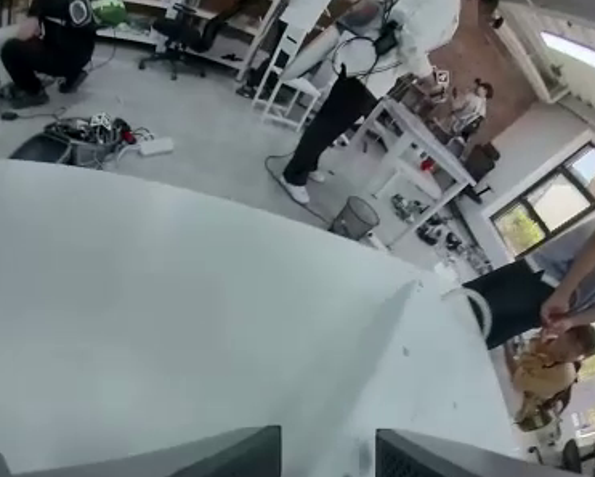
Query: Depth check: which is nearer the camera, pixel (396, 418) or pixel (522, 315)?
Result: pixel (396, 418)
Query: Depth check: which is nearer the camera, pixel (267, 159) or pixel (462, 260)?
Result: pixel (267, 159)
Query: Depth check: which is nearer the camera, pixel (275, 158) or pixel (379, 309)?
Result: pixel (379, 309)
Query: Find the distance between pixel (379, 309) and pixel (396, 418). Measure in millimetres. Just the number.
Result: 89
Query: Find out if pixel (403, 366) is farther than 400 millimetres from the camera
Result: no
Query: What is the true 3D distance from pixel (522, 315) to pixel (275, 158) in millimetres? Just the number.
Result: 1835
